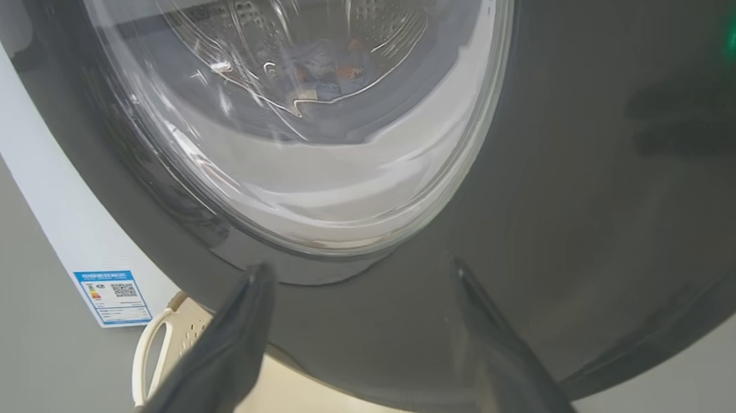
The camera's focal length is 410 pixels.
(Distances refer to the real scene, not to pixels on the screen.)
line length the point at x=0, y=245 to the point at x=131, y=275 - 15.2 inches.
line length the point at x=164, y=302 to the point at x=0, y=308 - 11.0 inches.
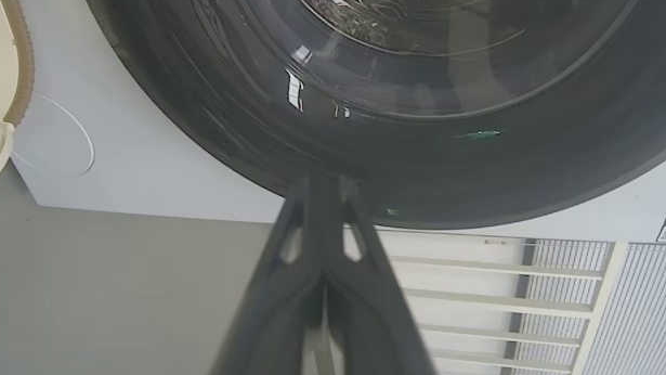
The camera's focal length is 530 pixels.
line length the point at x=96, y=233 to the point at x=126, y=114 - 13.1 inches.
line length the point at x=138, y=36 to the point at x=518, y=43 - 11.0 inches.
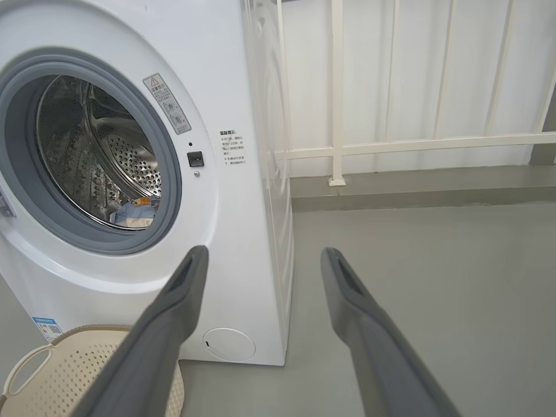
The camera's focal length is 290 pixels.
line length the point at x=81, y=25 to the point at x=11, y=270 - 19.9 inches.
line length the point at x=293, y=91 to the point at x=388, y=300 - 32.1 inches.
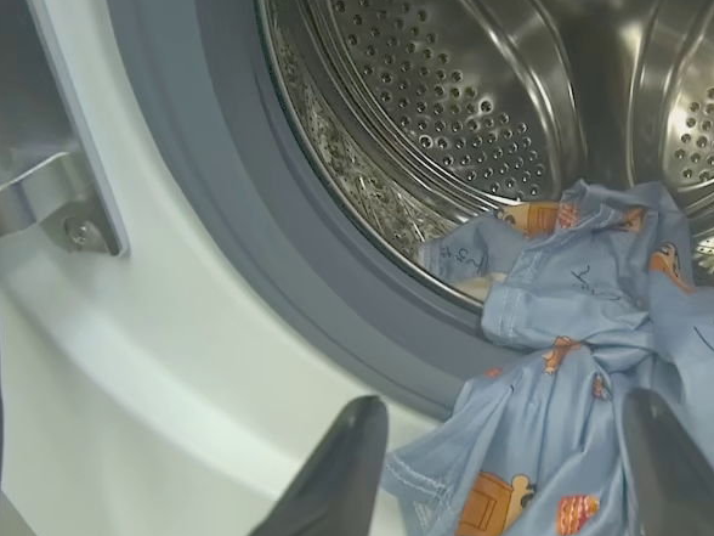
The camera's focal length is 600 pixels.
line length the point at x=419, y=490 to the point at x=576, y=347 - 3.7 inches.
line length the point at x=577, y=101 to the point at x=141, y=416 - 16.1 inches.
